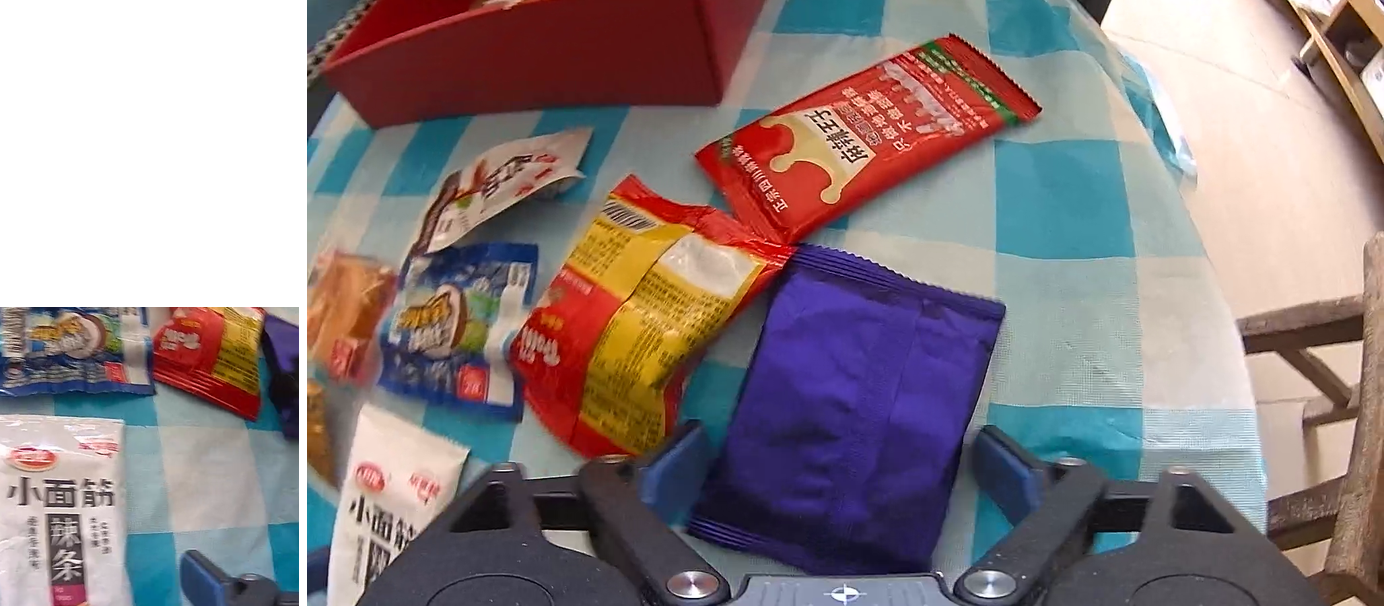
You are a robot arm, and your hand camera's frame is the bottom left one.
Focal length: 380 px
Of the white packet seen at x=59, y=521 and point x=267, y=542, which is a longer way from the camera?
My answer is point x=267, y=542.
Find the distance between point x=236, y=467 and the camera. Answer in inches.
It's roughly 8.1 in from the lens.
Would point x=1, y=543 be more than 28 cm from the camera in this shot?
Nope.
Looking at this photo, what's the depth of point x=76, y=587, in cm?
13.6 cm.
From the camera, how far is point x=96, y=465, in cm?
Point x=96, y=465 sits about 16.3 cm away.
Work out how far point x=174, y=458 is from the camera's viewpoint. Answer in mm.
Looks like 197 mm.
